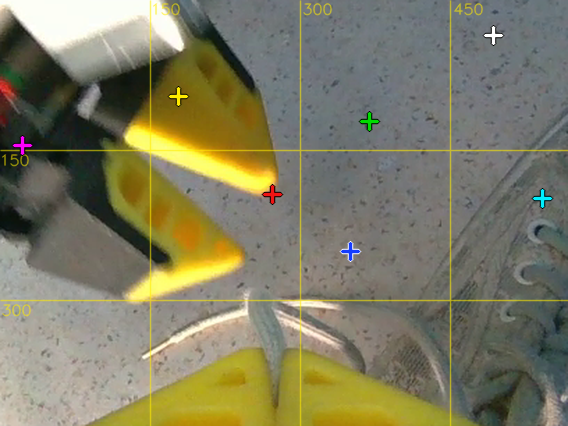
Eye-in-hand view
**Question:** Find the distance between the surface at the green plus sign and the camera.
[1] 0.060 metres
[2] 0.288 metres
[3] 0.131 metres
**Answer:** [2]

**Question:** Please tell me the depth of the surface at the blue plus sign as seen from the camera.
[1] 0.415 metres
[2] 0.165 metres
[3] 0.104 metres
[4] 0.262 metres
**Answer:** [4]

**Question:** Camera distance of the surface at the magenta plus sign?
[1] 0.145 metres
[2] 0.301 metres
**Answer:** [1]

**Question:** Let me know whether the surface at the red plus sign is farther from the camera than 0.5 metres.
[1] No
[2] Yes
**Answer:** [1]

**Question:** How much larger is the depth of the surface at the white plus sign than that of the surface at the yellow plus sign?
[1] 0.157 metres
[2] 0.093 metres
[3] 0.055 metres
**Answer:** [2]

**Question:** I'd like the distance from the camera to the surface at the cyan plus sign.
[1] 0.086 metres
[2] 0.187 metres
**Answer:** [2]

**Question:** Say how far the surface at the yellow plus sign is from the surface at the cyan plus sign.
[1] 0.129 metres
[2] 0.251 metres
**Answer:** [1]

